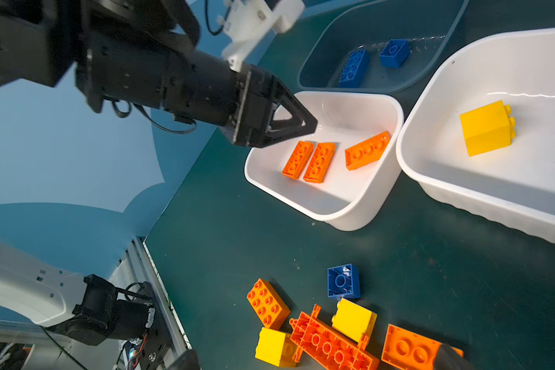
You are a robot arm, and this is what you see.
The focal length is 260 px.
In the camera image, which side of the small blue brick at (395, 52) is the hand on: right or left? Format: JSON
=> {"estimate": "left"}
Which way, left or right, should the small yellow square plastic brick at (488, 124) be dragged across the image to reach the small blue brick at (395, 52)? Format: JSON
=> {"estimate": "left"}
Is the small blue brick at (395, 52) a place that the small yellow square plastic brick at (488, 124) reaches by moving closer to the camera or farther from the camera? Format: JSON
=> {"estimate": "farther"}
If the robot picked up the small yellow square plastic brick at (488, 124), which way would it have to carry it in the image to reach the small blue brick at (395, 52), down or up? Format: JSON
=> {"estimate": "up"}
